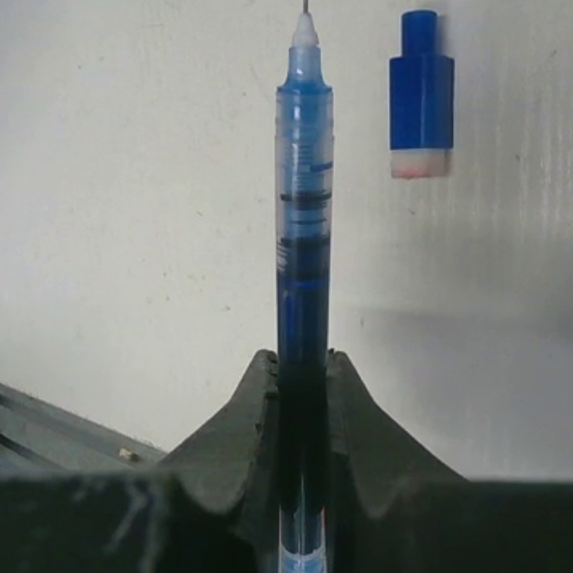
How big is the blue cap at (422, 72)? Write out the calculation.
True size ≈ 3.3 cm
Edges: (422, 11), (422, 149)
Size in the image = 149 - 11 = 138 px
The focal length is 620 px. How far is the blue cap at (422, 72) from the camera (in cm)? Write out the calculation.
Distance from the camera = focal length * true size / size in the image = 620 * 3.3 / 138 = 14.8 cm
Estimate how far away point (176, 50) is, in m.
0.22
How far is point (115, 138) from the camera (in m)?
0.26
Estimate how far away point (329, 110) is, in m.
0.10
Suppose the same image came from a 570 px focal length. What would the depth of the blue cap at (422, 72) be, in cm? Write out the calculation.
Distance from the camera = focal length * true size / size in the image = 570 * 3.3 / 138 = 13.6 cm
